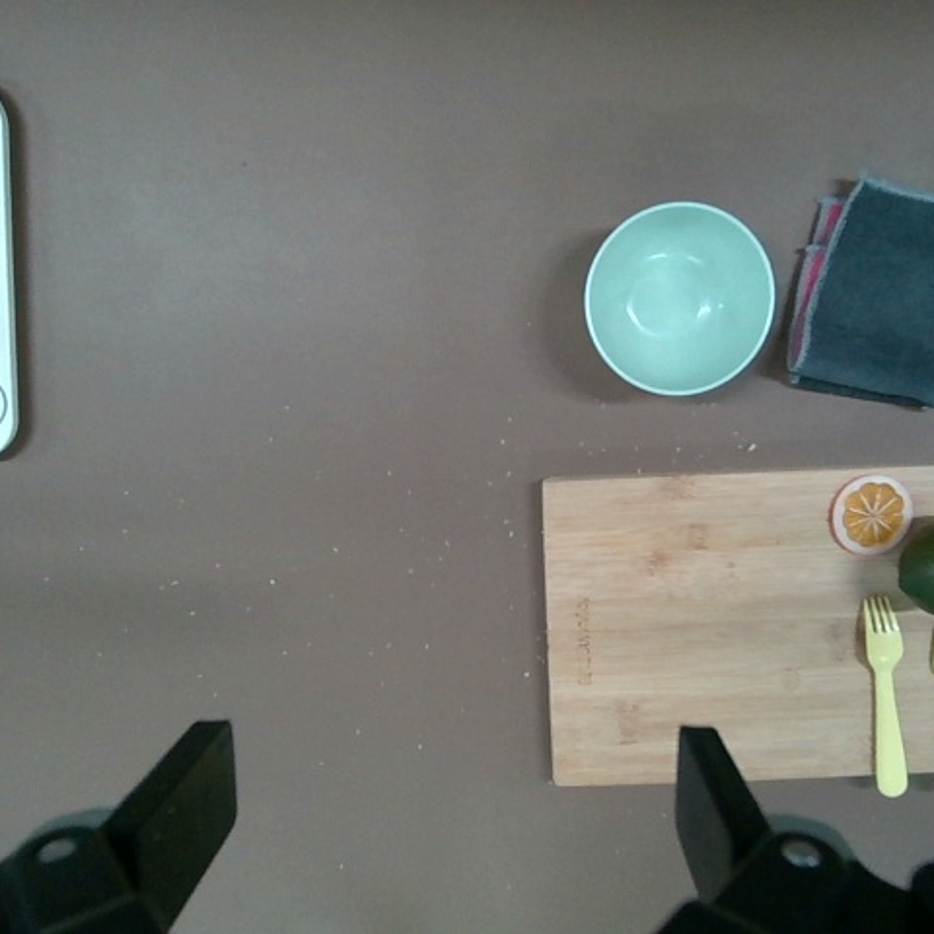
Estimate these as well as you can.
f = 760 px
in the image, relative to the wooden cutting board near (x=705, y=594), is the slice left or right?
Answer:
right
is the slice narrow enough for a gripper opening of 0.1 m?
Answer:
yes
